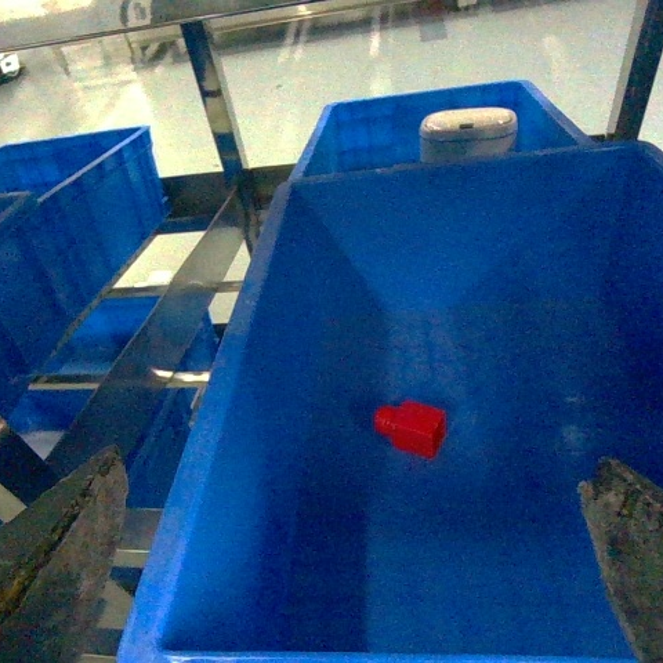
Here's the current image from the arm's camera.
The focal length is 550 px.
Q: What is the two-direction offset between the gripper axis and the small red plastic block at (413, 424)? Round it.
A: You'd move 8 cm right and 22 cm down.
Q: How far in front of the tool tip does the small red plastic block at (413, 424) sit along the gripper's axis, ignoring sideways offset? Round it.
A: About 29 cm along the axis.
